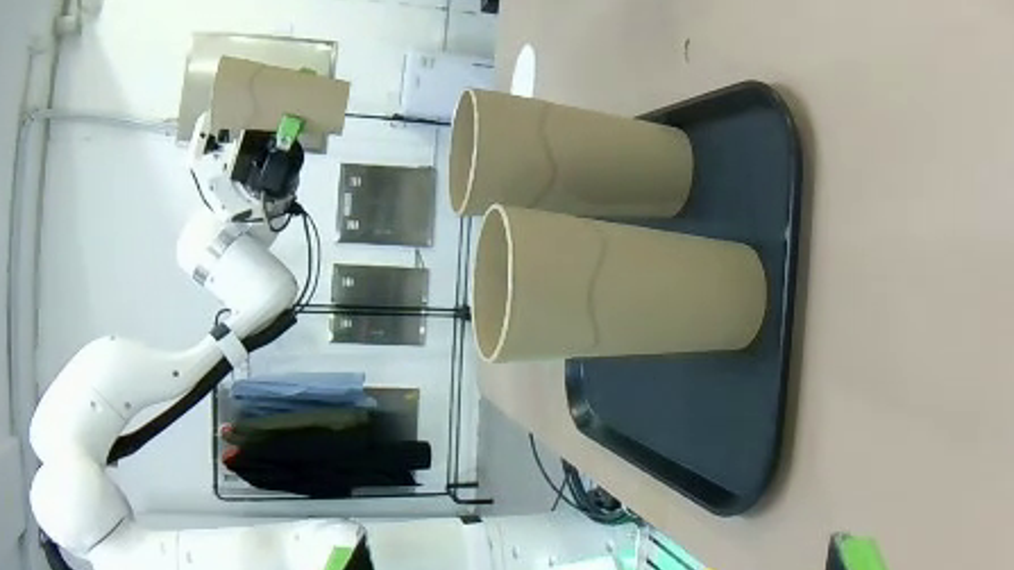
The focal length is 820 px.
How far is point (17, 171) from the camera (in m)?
3.333
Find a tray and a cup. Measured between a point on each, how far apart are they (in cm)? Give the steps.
Tray: at (699, 421), depth ≈ 54.4 cm
Cup: at (522, 151), depth ≈ 50.3 cm
Offset across the image ≈ 20.7 cm
Depth offset = 54.4 − 50.3 = 4.1 cm
Distance = √(offset across the image² + depth offset²) = √(20.7² + 4.1²) = 21.1 cm
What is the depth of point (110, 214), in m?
3.753
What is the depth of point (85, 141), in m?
3.689
